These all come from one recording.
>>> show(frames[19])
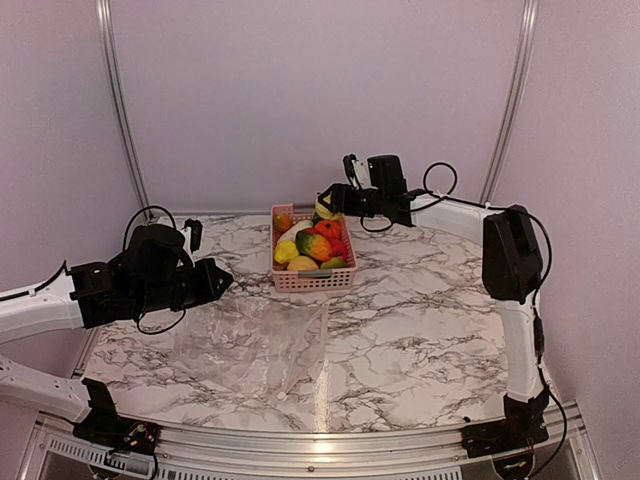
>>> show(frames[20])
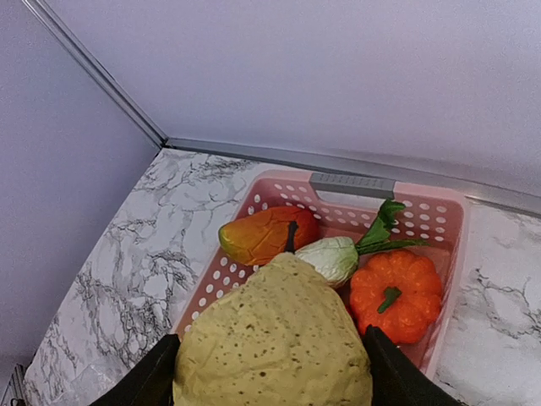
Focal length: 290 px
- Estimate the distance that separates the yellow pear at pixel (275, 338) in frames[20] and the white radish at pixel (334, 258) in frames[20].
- 6.8 in
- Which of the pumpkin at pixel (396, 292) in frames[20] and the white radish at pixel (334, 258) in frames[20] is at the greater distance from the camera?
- The white radish
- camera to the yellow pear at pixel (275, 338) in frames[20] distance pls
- 3.0 in
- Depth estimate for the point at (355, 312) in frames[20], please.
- 8.3 in
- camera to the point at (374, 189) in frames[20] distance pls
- 9.0 in
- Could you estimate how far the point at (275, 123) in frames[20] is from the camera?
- 16.1 in
